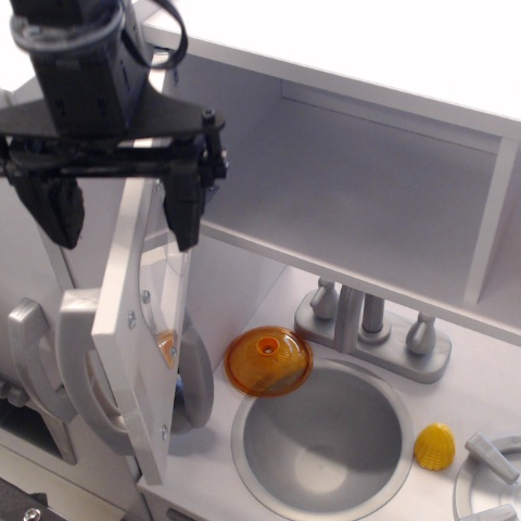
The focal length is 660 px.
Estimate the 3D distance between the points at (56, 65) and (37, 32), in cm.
1.3
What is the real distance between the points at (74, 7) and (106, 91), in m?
0.035
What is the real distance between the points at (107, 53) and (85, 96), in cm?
2.0
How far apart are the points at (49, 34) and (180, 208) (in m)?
0.088
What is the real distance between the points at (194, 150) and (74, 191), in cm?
7.6
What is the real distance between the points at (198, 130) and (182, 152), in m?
0.015
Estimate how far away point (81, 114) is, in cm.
25.4
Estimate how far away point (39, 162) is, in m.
0.281
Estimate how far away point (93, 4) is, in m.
0.226
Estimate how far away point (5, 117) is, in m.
0.272
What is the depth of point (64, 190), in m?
0.301
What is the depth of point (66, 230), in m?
0.304
